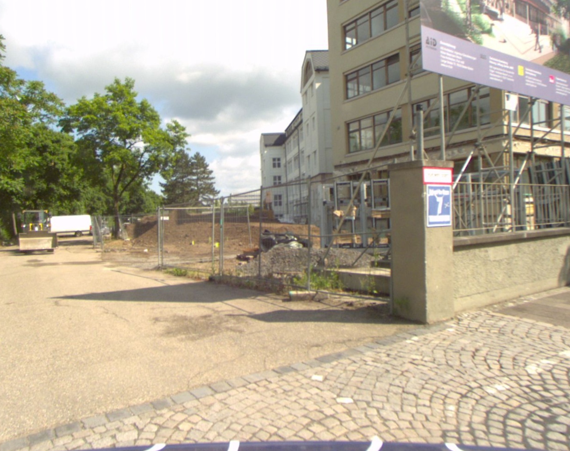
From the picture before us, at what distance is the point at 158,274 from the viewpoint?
12535 mm

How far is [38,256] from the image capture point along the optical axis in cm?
2064

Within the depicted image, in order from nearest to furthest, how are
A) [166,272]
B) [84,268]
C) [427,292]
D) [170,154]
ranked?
[427,292]
[166,272]
[84,268]
[170,154]

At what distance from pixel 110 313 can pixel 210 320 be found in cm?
195

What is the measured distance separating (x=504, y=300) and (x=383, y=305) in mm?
1628

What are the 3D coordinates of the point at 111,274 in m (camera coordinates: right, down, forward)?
(-5.56, 1.55, 12.71)

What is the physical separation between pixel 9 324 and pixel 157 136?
76.9 feet

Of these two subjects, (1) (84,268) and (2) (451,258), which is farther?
(1) (84,268)

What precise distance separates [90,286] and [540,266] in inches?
369

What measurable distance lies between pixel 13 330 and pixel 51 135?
37.1m

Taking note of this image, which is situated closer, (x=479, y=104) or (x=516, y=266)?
(x=516, y=266)

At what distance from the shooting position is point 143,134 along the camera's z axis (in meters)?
26.7

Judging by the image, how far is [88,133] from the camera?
29.8 meters

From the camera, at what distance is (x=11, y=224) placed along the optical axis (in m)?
36.8

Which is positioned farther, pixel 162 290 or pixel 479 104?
pixel 162 290

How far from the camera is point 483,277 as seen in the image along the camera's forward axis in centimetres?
609

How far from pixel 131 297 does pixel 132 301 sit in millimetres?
475

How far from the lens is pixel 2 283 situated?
417 inches

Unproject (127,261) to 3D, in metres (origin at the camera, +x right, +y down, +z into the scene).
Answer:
(-6.92, 1.53, 17.40)

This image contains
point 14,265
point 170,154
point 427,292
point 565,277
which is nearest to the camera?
point 427,292

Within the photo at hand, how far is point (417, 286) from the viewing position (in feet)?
17.0

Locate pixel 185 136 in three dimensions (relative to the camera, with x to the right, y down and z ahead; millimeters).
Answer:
(-7487, -6482, 30002)

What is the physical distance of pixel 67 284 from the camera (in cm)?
1043
